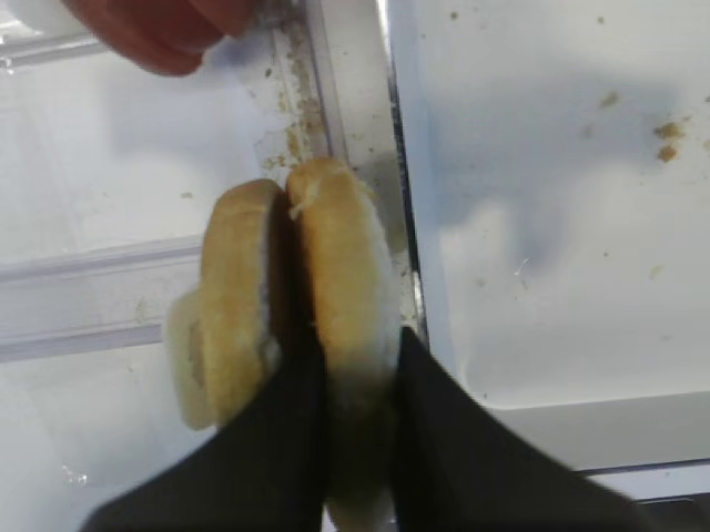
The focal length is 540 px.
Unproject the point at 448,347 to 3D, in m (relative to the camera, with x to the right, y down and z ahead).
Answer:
(0.033, 0.038, 0.194)

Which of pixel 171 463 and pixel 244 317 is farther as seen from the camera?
pixel 171 463

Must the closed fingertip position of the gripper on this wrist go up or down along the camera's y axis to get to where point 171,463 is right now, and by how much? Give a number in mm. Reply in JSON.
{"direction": "down", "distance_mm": 62}

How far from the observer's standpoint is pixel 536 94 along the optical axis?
0.165 meters

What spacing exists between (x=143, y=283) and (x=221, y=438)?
136 mm

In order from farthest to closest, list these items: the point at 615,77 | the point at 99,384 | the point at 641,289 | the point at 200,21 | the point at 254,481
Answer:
1. the point at 99,384
2. the point at 641,289
3. the point at 615,77
4. the point at 200,21
5. the point at 254,481

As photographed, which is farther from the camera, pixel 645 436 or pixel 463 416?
pixel 645 436

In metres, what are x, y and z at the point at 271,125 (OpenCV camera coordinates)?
(-0.028, -0.037, 0.176)

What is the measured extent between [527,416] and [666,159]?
10.1 centimetres

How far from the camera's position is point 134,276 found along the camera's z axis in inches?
7.70

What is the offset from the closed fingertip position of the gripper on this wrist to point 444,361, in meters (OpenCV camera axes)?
(0.031, 0.016, 0.075)

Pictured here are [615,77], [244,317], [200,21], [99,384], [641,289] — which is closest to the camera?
[244,317]

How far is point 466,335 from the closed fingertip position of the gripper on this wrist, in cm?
8.2

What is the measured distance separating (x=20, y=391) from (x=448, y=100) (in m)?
0.195

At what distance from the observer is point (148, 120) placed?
0.582 feet

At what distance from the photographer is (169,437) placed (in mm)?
217

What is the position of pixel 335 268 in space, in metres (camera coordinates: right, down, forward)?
(-0.004, 0.005, 0.101)

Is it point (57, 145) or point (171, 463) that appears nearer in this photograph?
point (57, 145)

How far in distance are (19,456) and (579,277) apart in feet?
0.755

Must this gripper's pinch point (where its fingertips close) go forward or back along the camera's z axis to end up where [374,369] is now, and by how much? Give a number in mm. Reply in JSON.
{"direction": "back", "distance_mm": 23}

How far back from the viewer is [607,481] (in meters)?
0.213

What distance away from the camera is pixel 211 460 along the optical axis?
0.068m

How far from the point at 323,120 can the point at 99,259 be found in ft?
0.311

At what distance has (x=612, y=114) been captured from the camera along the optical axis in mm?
166

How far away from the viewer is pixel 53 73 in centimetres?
17.4

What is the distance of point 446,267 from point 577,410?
73 mm

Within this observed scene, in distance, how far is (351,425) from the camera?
0.099 m
